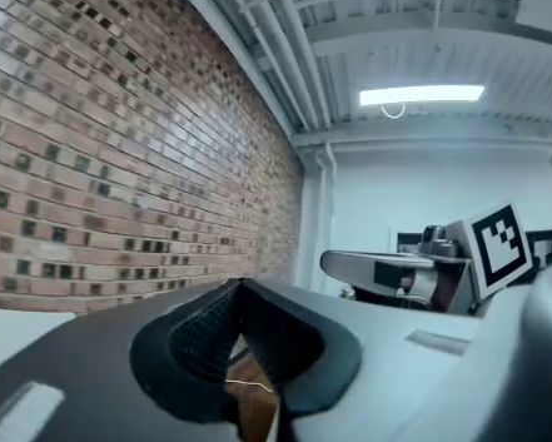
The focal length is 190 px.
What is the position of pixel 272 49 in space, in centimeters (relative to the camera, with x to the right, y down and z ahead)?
(3.1, -149.0, 126.5)

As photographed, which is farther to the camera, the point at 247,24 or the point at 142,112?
the point at 247,24

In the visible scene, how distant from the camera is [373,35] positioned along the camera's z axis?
101.9cm

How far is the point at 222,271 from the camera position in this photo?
1186 millimetres

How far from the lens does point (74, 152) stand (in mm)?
359

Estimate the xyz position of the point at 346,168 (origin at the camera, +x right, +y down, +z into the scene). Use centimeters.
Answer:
(108.8, -77.3, 279.8)

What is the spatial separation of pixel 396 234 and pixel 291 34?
2.63 metres

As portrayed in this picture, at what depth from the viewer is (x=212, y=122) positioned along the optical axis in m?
0.96

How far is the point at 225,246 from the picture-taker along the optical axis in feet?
3.94

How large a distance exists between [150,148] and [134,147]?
7.6 cm

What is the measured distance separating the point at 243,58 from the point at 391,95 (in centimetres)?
130.3

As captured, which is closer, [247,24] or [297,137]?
[247,24]

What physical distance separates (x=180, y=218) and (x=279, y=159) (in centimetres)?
143.0

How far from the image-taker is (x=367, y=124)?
2260 mm

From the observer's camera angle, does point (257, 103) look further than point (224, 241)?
Yes

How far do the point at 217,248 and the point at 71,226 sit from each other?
78.9cm

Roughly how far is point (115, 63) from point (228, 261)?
1.23m

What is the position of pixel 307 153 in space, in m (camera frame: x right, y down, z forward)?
(0.473, -0.964, 2.639)

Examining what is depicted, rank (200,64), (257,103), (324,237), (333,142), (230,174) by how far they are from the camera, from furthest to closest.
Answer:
(324,237) > (333,142) > (257,103) > (230,174) > (200,64)

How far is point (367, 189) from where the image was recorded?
2663 millimetres

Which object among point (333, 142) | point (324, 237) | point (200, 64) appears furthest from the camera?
point (324, 237)

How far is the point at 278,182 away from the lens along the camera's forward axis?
1.99 meters

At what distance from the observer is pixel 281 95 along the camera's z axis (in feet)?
6.38
